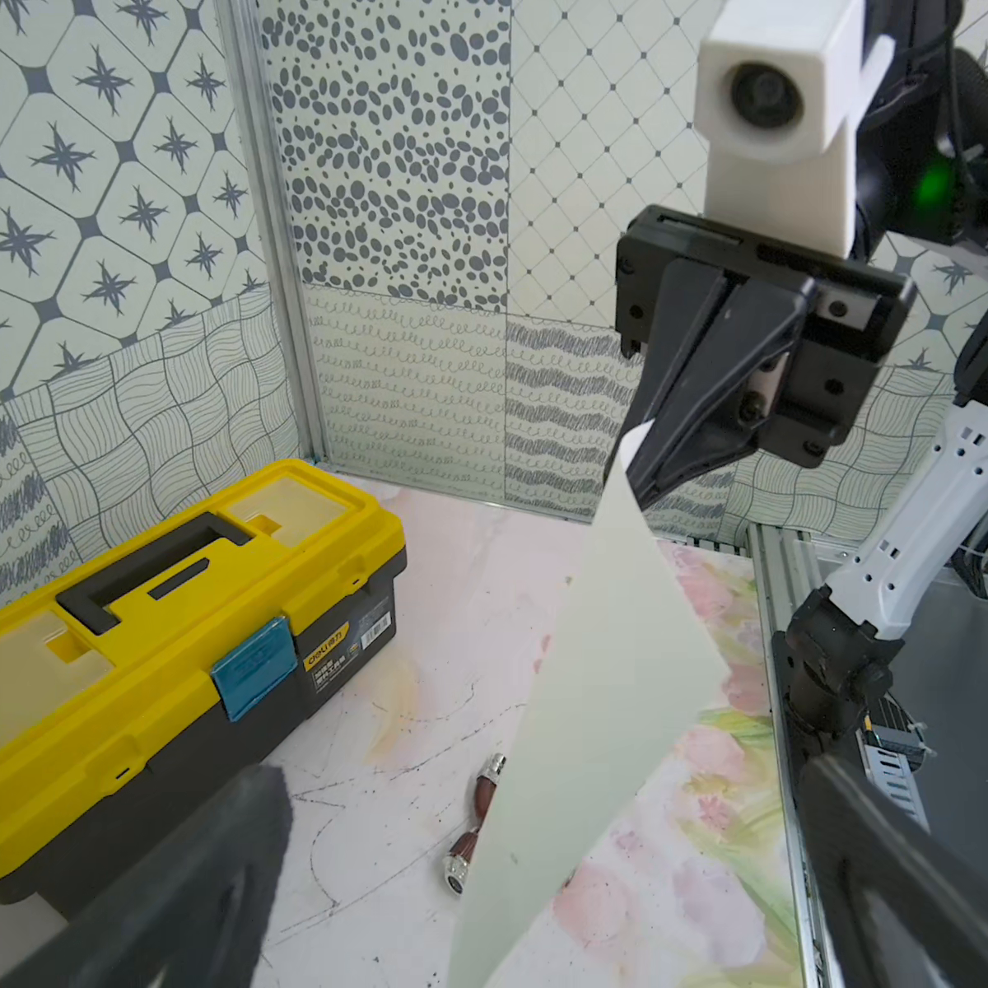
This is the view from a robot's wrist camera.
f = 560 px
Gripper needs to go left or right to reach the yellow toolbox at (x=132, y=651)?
left
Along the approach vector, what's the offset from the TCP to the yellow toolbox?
around 23.9 centimetres
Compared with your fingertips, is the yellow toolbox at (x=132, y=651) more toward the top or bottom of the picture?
top
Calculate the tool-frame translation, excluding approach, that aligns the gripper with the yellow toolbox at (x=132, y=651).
29.3 centimetres to the left / 19.1 centimetres down
